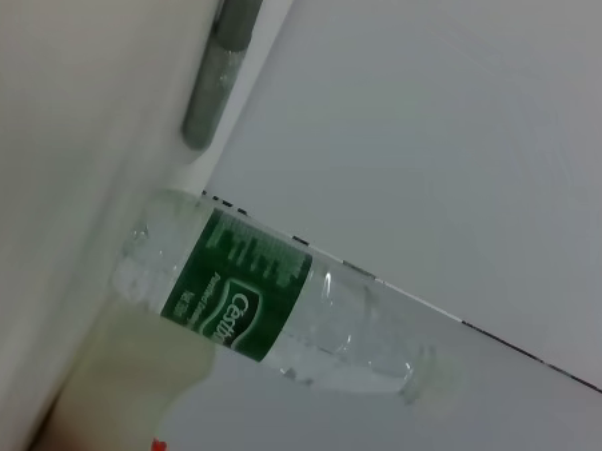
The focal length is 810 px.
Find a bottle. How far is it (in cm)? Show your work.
Pixel: (198, 263)
Opposite edges: (133, 232), (427, 374)
Size in pixels = sqrt((427 - 133)**2 + (374 - 232)**2) = 326 px
Actual size ~ 15.7 cm
Distance from the camera = focal length * actual size / size in pixels = 810 * 15.7 / 326 = 39.0 cm
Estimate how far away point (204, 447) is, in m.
0.679
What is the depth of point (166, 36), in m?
0.222
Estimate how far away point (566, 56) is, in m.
0.786
